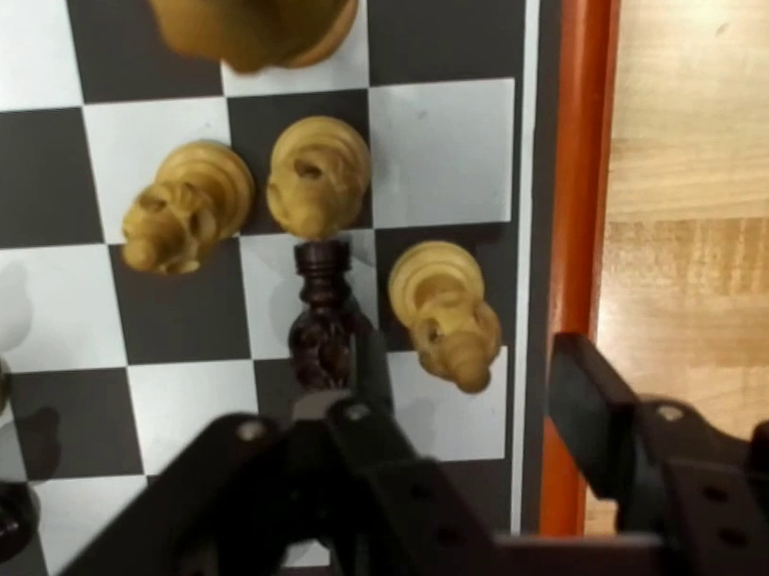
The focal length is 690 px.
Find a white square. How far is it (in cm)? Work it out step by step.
Position in the image: (442, 124)
Opposite edges: (441, 83), (446, 224)
Size in pixels = √((446 - 441)² + (224 - 83)²) = 141 px
Actual size ≈ 4.0 cm
Depth = focal length · actual size / size in pixels = 690 · 4.0 / 141 = 19.6 cm
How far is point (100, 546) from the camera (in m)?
0.090
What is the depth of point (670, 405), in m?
0.127
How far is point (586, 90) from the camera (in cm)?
19.7
